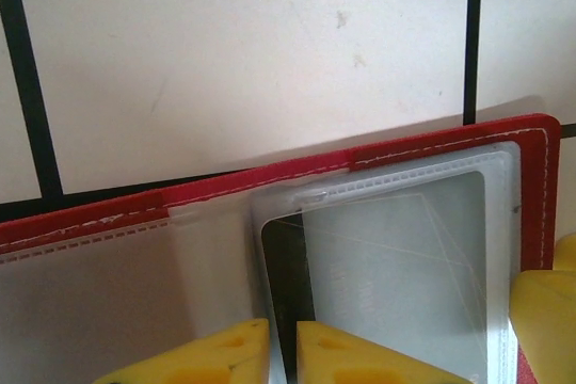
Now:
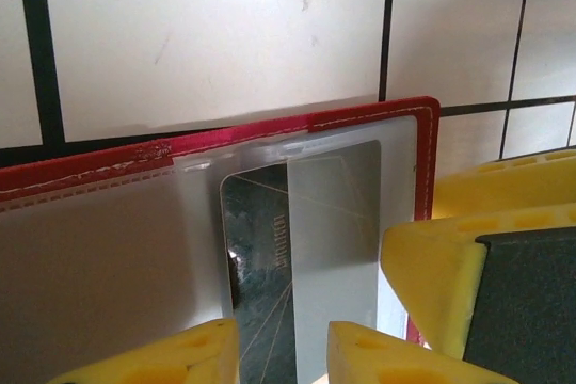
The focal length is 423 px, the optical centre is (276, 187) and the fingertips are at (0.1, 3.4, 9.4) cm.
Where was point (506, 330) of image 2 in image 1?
out of view
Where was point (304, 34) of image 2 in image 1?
[342, 55]
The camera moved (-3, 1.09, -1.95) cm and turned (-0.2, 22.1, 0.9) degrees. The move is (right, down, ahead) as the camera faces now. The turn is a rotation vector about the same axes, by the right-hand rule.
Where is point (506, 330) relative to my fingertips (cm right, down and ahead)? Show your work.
Match in image 1: out of view, so can't triangulate
Estimated depth ~ 9.6 cm
Right of the camera = (x - centre x) * depth / focal length = (506 - 276) * 9.6 / 423 = 5.2 cm
Down from the camera = (y - centre y) * depth / focal length = (330 - 187) * 9.6 / 423 = 3.2 cm
Offset = (right, down, depth) - fingertips = (5.2, 3.2, 9.6) - (0.1, 3.4, 9.4) = (5.1, -0.2, 0.2) cm
Is that point where the fingertips would close? no
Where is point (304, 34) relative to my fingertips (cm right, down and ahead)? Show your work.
Match in image 1: (342, 55)
Lens distortion: small
Without the rotation = (342, 55) rotated by (0.2, -22.1, -0.9) degrees = (174, 52)
Parallax in x = 174 - 304 = -130 px
Pixels from centre = 174 - 276 = -102 px
Depth = (focal length * move right - pixels from centre * move ahead) / parallax = (423 * (-3) - (-102) * (-1.95)) / (-130) = (-1269 - 198.9) / (-130) = -1467.9 / (-130) = 11.3 cm
Right of the camera = (x - centre x) * depth / focal length = (304 - 276) * 11.3 / 423 = 0.7 cm
Down from the camera = (y - centre y) * depth / focal length = (34 - 187) * 11.3 / 423 = -4.1 cm
Offset = (right, down, depth) - fingertips = (0.7, -4.1, 11.3) - (0.1, 3.4, 9.4) = (0.6, -7.5, 1.9) cm
Is that point where the fingertips would close? no
